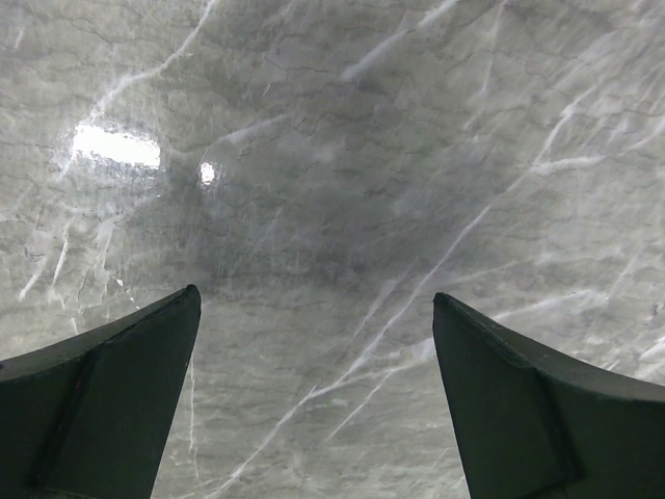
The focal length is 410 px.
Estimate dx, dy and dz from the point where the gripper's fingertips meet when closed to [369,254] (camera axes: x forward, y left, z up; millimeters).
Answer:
(20, -22, 17)

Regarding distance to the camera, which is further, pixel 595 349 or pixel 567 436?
pixel 595 349

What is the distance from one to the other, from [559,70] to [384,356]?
13.9cm

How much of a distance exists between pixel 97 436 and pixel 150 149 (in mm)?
91

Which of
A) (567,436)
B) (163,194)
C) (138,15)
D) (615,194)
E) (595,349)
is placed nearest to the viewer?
(567,436)

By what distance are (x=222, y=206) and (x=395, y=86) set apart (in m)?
0.075

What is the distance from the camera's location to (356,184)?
15.3cm

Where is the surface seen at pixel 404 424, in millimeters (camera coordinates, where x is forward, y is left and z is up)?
(226, -41, -96)

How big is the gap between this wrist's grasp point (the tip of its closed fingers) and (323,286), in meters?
0.025

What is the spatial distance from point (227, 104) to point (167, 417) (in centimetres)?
10.1

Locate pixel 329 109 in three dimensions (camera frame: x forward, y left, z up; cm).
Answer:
(13.9, 0.0, 4.9)

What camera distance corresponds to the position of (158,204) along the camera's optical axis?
147mm

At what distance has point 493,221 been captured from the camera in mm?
169

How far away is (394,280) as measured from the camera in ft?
0.581

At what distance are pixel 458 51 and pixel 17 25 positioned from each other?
13.4 cm

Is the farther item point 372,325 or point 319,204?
point 372,325

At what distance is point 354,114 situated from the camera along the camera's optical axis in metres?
0.141

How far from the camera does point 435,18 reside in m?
0.129

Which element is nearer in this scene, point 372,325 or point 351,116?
point 351,116

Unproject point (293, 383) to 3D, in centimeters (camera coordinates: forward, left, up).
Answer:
(19.9, 1.8, -6.4)

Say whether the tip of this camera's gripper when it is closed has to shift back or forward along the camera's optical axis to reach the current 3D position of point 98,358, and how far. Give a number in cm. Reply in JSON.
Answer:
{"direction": "back", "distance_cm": 6.3}

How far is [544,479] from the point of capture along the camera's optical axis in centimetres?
7.3

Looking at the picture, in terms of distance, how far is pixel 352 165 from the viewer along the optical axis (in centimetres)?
15.0

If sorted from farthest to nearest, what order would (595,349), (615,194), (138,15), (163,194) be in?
(595,349) > (615,194) > (163,194) > (138,15)

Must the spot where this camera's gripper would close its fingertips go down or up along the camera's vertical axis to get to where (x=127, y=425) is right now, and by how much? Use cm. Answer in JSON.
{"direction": "down", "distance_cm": 2.5}

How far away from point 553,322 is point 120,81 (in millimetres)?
213

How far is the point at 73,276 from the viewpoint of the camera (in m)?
0.157
